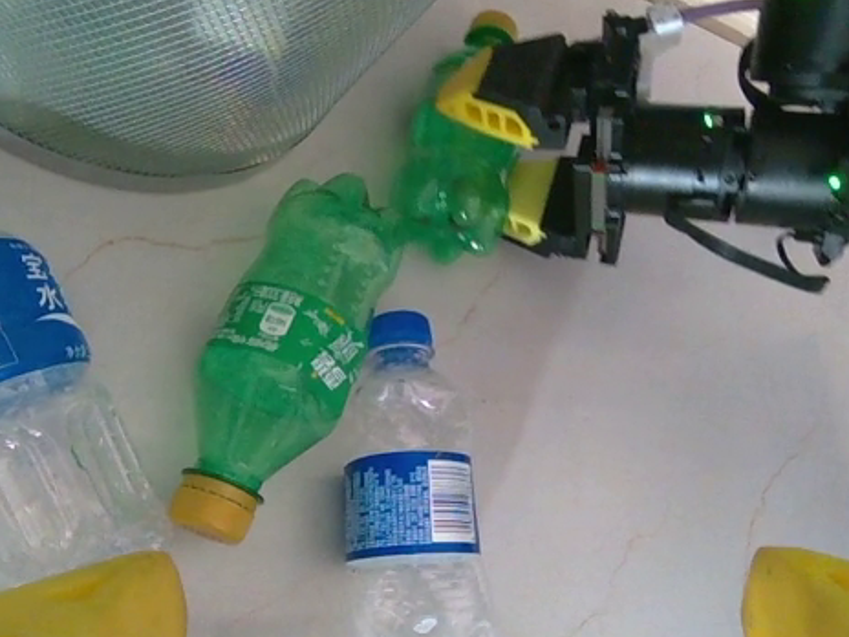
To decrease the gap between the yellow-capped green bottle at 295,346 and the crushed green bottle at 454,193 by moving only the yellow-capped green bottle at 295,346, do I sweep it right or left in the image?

right

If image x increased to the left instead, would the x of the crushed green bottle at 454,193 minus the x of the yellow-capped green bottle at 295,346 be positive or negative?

negative

